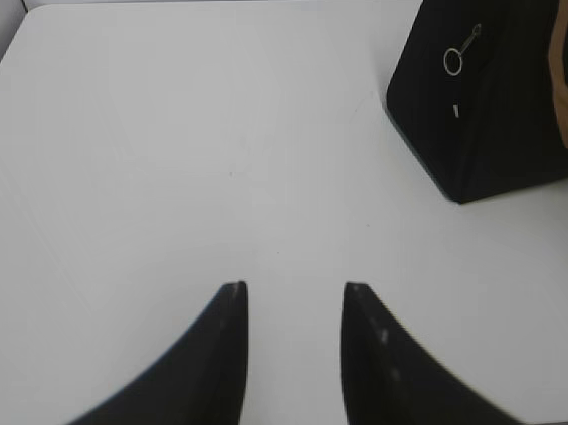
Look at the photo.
1. Check which of the surface at column 224, row 48 and the bag located at column 496, row 82 is farther from the camera.
the surface at column 224, row 48
2. I need to know which of the surface at column 546, row 21 and the surface at column 114, row 137 is farther from the camera.
the surface at column 114, row 137
3. Which sits in front relative to the camera, the surface at column 200, row 383 or the surface at column 429, row 63?
the surface at column 200, row 383
4. From where this photo was taken, how far away is the surface at column 533, row 152 (centimetres)?
about 43.1 centimeters
5. Camera distance of the surface at column 308, row 264 (centimetres)?
about 41.8 centimeters
6. how far apart the bag located at column 496, row 82 and the surface at column 533, row 152
[centimetres]
about 9.9 centimeters
7. Distance of the surface at column 308, row 264 relative to the surface at column 114, row 137 (centimetres)?
about 24.7 centimeters
8. I'd like to know the distance between the surface at column 224, row 48 and the surface at column 546, row 21. [centimetres]
about 38.9 centimeters
